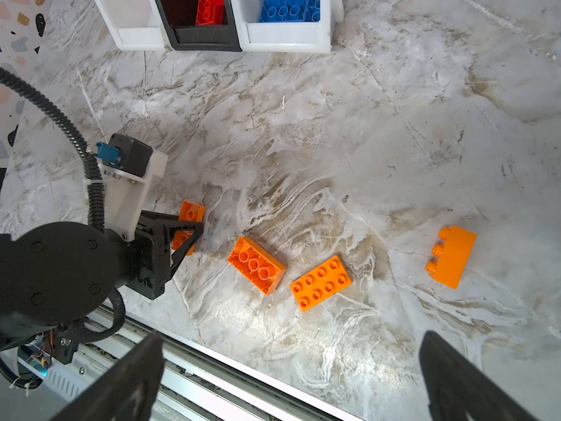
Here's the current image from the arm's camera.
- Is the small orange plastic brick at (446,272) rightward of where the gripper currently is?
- Yes.
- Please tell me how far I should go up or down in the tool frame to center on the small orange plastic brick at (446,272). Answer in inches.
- 2.7 in down.
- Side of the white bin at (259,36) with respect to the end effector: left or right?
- Left.
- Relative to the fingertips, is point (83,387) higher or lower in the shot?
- Lower.
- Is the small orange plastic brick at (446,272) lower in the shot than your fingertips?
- No.
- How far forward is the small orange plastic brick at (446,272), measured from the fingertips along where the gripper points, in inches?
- 4.4 in.
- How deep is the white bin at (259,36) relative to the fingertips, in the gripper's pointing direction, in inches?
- 12.1 in.
